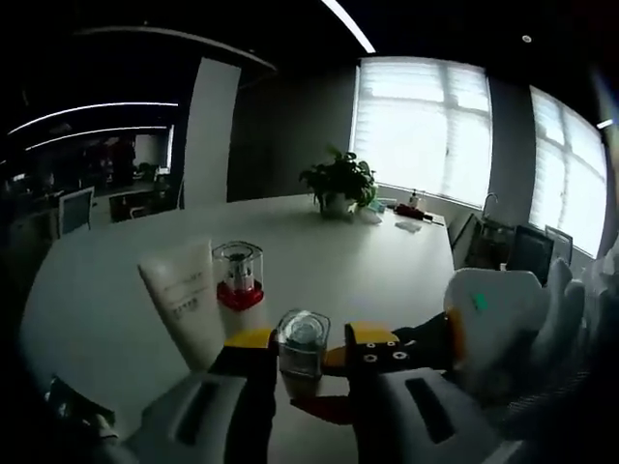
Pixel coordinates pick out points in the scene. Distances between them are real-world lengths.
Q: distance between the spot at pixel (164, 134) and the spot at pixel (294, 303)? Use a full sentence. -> The spot at pixel (164, 134) and the spot at pixel (294, 303) sit about 6.264 meters from each other.
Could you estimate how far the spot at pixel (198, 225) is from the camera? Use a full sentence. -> In camera coordinates, the spot at pixel (198, 225) has a depth of 0.700 meters.
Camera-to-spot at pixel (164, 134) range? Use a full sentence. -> The z-distance from the camera to the spot at pixel (164, 134) is 4.109 meters.
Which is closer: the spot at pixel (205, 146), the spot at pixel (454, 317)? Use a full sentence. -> Of the spot at pixel (205, 146) and the spot at pixel (454, 317), nearest the camera position is the spot at pixel (454, 317).
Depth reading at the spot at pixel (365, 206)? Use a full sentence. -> In camera coordinates, the spot at pixel (365, 206) has a depth of 1.067 meters.
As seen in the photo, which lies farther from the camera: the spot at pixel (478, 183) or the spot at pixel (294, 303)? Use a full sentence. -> Of the pair the spot at pixel (478, 183) and the spot at pixel (294, 303), the one farther out is the spot at pixel (478, 183).
